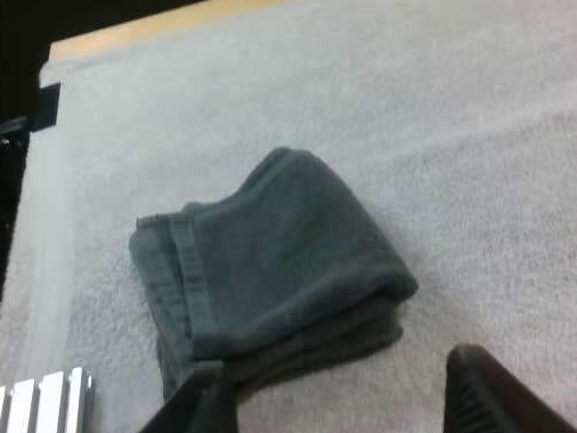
<question>The spot at (493, 304) nearer to the lens than the spot at (352, 169)?</question>
<answer>Yep.</answer>
<question>Does the camera see the spot at (362, 94) at a greater distance than the spot at (416, 331)?</question>
<answer>Yep.</answer>
<question>Which is closer to where the photo was taken from, the spot at (325, 405) or the spot at (188, 111)?</question>
<answer>spot at (325, 405)</answer>
<question>So is the spot at (484, 228) further from the camera than 0.6 meters, would you say?</question>
<answer>Nope.</answer>
<question>Not the pixel distance, the real one: how far is the spot at (493, 304) from the spot at (188, 111) in meters? Just the number.</question>
<answer>0.327</answer>
<question>how far is the spot at (484, 228) from the spot at (352, 169) in real life
(in meters) Just the number.</question>
<answer>0.112</answer>
<question>For the log: distance between the spot at (416, 331) and the spot at (325, 405) in meters? Just the number.</question>
<answer>0.071</answer>
